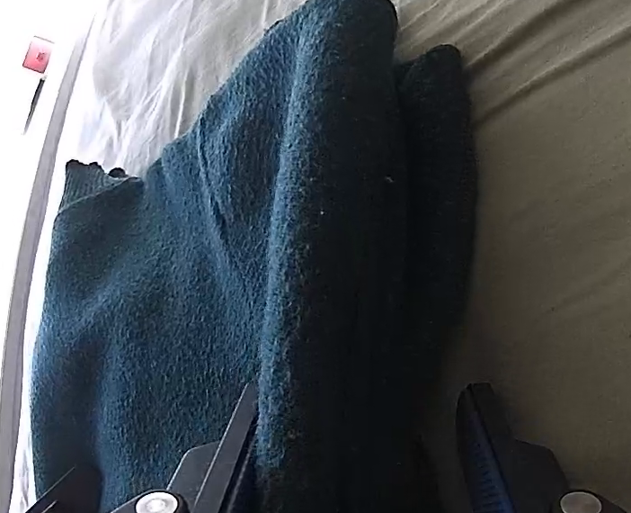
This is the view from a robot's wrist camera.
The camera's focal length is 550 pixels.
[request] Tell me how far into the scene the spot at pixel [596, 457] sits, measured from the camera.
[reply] 86 millimeters
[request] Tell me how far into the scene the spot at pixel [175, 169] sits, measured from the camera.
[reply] 239 millimeters
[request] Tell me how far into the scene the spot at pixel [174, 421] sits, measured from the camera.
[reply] 176 millimeters
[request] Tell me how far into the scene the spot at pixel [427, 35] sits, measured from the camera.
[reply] 154 millimeters
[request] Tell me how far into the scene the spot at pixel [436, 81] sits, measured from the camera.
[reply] 132 millimeters
